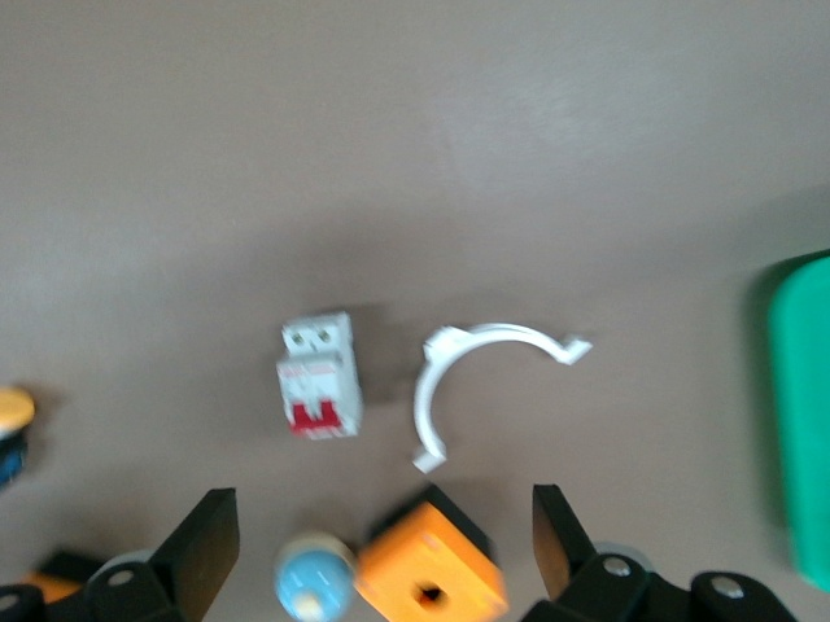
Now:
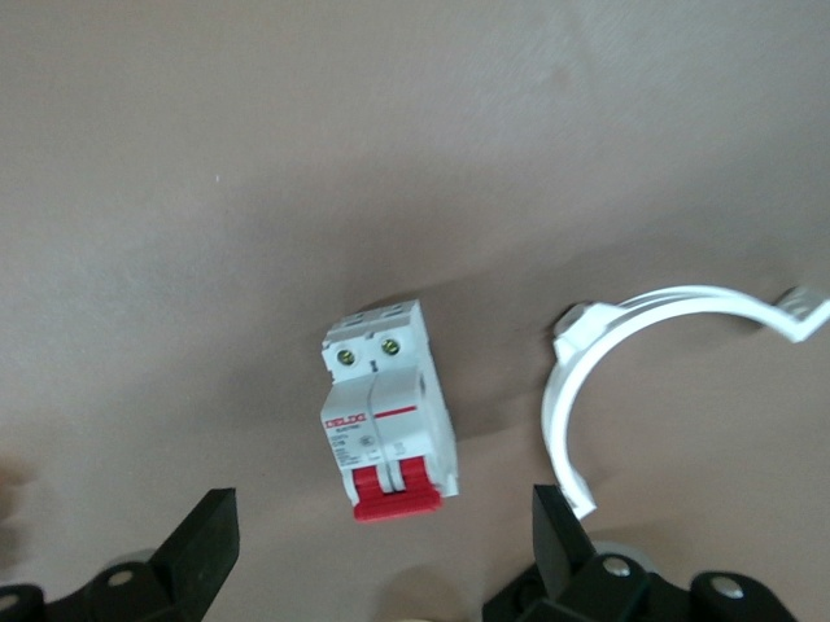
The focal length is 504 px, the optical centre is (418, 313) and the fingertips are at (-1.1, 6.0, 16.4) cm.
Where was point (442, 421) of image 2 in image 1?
[352, 387]
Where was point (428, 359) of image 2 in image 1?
[348, 348]
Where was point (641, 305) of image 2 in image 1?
[479, 331]
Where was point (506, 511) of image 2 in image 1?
[388, 458]
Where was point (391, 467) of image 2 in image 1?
[316, 406]
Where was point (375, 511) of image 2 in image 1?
[303, 429]
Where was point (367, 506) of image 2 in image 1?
[299, 426]
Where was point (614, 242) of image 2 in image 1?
[468, 292]
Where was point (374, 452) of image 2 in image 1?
[307, 395]
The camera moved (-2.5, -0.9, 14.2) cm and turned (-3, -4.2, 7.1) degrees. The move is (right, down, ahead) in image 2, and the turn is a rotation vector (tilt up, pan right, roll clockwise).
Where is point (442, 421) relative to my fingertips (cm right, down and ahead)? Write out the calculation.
Same point in image 1: (352, 387)
Lens distortion: small
Without the rotation = (352, 387) rotated by (3, 4.2, -7.1) degrees = (397, 365)
Disparity in y = 365 − 421 = -56 px
Pixels from centre = 365 − 313 = 52 px
Depth = (focal length × move down − pixels from centre × move ahead) ÷ disparity = (504 × (-0.9) − 52 × 14.2) ÷ (-56) = (-453.6 − 738.4) ÷ (-56) = -1192 ÷ (-56) = 21.3 cm
Right of the camera = (x − centre x) × depth ÷ focal length = (442 − 418) × 21.3 ÷ 504 = 1.0 cm
Down from the camera = (y − centre y) × depth ÷ focal length = (421 − 313) × 21.3 ÷ 504 = 4.6 cm
Offset = (right, down, depth) − fingertips = (1.0, 4.6, 21.3) − (-1.1, 6.0, 16.4) = (2.1, -1.4, 4.9) cm
Between the fingers? no
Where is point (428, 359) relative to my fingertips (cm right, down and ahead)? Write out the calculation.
Same point in image 1: (348, 348)
Lens distortion: small
Without the rotation = (348, 348) rotated by (3, 4.2, -7.1) degrees = (389, 327)
Disparity in x = 389 − 428 = -39 px
Pixels from centre = 389 − 418 = -29 px
Depth = (focal length × move right − pixels from centre × move ahead) ÷ disparity = (504 × (-2.5) − (-29) × 14.2) ÷ (-39) = (-1260 − (-411.8)) ÷ (-39) = -848.2 ÷ (-39) = 21.7 cm
Right of the camera = (x − centre x) × depth ÷ focal length = (428 − 418) × 21.7 ÷ 504 = 0.4 cm
Down from the camera = (y − centre y) × depth ÷ focal length = (359 − 313) × 21.7 ÷ 504 = 2.0 cm
Offset = (right, down, depth) − fingertips = (0.4, 2.0, 21.7) − (-1.1, 6.0, 16.4) = (1.5, -4.0, 5.3) cm
Between the fingers? no
